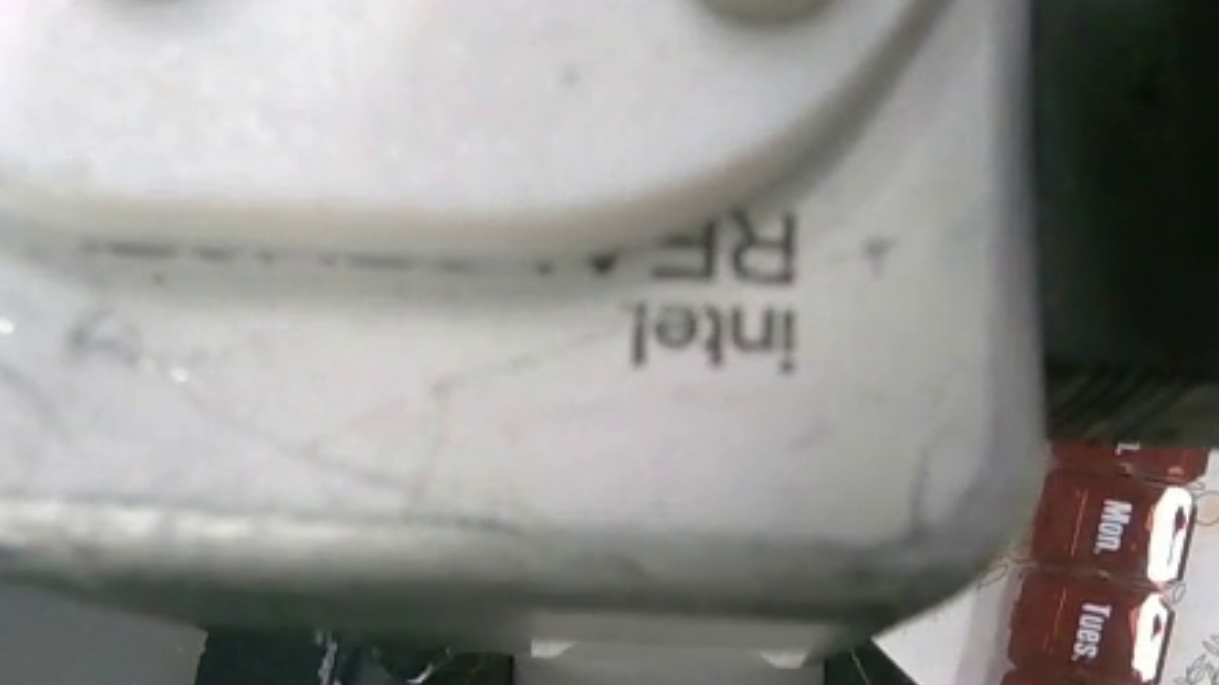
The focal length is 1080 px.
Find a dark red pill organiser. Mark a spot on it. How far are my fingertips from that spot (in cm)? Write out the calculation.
Where the fingertips would meet: pixel (673, 644), depth ≈ 14.9 cm
Dark red pill organiser: pixel (1094, 617), depth ≈ 28.7 cm
Forward = object depth - fingertip depth = 28.7 - 14.9 = 13.8 cm
Right of the fingertips ≈ 11.1 cm
Down from the fingertips ≈ 1.1 cm
Distance = √(forward² + right² + down²) = √(13.8² + 11.1² + 1.1²) = 17.7 cm
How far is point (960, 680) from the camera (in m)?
0.319
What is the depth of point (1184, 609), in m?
0.302
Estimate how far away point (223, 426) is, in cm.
4.0
